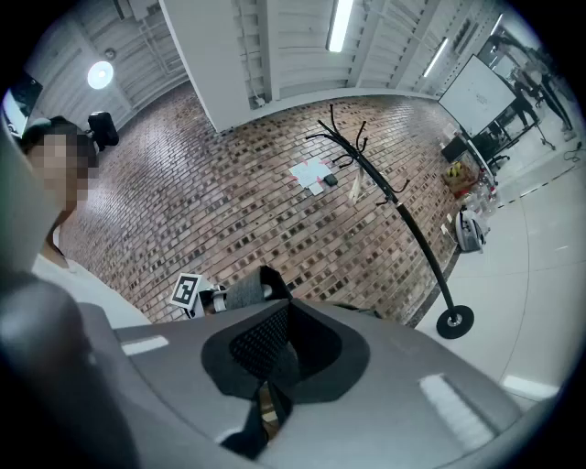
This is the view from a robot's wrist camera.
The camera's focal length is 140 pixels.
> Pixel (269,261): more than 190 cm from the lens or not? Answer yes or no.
No.
